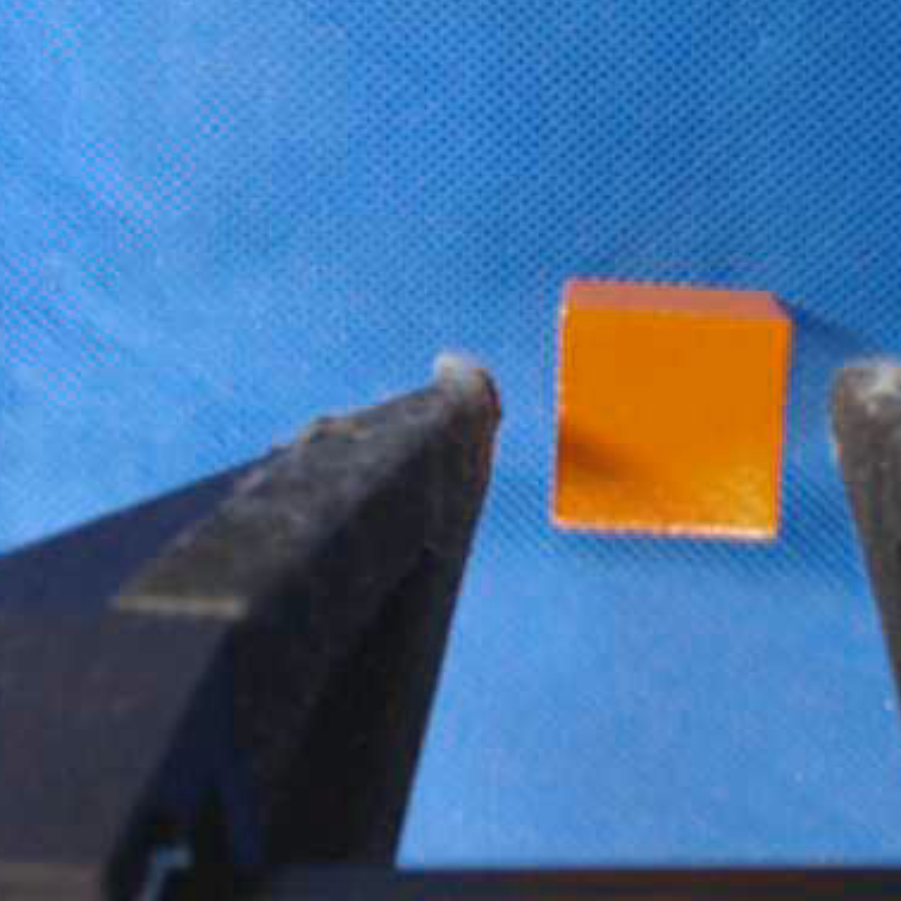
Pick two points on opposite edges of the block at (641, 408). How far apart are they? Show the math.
True size ≈ 2.4 cm
Edges: (558, 404), (782, 416)
Size in pixels = √((782 - 558)² + (416 - 404)²) = 224 px
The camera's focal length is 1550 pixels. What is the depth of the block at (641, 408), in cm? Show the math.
Depth = focal length × true size / size in pixels = 1550 × 2.4 / 224 = 16.6 cm
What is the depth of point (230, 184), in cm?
19.1
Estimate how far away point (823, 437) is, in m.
0.195
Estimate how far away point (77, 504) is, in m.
0.195
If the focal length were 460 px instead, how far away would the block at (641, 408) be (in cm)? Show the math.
Depth = focal length × true size / size in pixels = 460 × 2.4 / 224 = 4.9 cm
